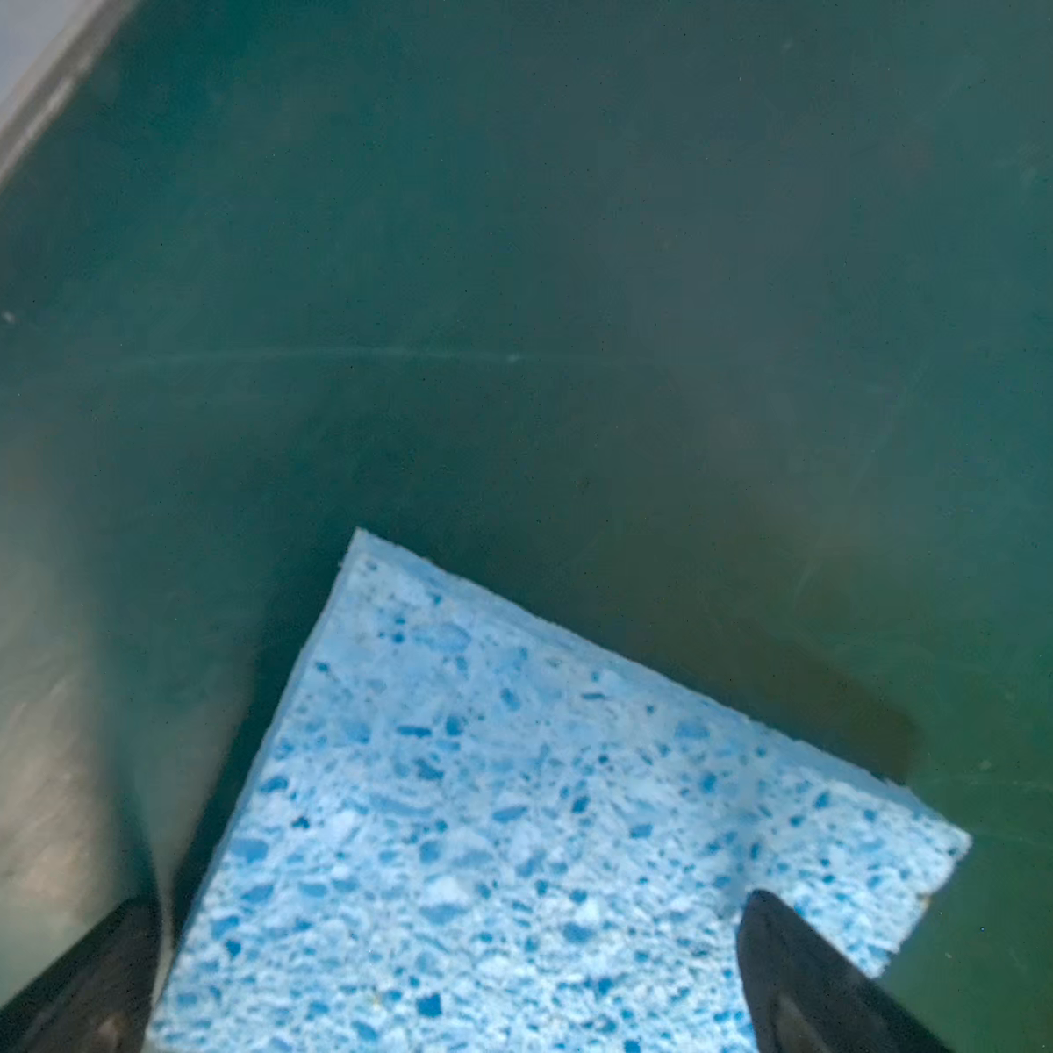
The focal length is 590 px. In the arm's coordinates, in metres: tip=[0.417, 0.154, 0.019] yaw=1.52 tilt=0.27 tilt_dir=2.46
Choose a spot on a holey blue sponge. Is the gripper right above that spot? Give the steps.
Holey blue sponge: pixel (512, 824)
Where the gripper would land: (437, 920)
Offset right in the image: about 0.012 m
Offset up in the image: about 0.015 m
Image right, in the arm's axes = (cos(yaw), sin(yaw)) = (cos(1.52), sin(1.52)) = (0.051, 0.999)
Image up, in the arm's axes = (-sin(yaw), cos(yaw)) = (-0.999, 0.051)
Move = offset right * image right + offset up * image up = 0.012 * (0.051, 0.999) + 0.015 * (-0.999, 0.051) = (-0.014, 0.013) m
Target = tip + move = (0.417, 0.154) + (-0.014, 0.013) = (0.403, 0.167) m
Length of the move = sqrt((-0.014)^2 + 0.013^2) = 0.019 m
Lined up (within 0.02 m)? 0.019 < 0.02, so yes
